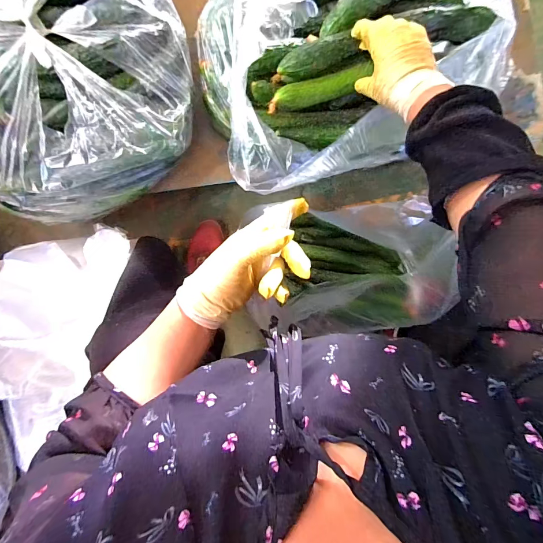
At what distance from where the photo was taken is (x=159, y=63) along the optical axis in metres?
0.505

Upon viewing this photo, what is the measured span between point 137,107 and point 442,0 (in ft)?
1.725

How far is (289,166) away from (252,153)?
70 mm

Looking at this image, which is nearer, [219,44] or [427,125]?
[427,125]

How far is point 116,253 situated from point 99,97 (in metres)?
0.244

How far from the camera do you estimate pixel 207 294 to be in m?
0.310

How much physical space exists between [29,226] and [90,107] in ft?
1.574

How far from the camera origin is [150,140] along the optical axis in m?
0.503

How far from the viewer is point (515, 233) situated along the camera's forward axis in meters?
0.276

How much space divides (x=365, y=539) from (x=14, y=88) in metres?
0.629

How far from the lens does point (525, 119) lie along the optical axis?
0.752m

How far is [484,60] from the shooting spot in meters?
0.515

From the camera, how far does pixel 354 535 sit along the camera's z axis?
17.5 centimetres

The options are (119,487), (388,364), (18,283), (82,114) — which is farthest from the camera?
(18,283)

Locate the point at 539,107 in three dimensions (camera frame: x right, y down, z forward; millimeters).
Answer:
(619, -379, 741)

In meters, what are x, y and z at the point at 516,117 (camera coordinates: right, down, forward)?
(0.581, -0.366, 0.764)

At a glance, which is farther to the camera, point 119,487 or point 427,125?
point 427,125

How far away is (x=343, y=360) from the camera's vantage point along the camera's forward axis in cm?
28.1

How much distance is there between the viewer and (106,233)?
1.860 ft

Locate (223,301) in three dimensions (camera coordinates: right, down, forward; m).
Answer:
(-0.048, 0.031, 0.324)

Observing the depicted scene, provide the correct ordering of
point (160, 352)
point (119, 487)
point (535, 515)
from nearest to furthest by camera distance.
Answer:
1. point (535, 515)
2. point (119, 487)
3. point (160, 352)

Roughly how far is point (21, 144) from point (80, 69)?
0.453ft

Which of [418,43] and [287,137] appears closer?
[418,43]
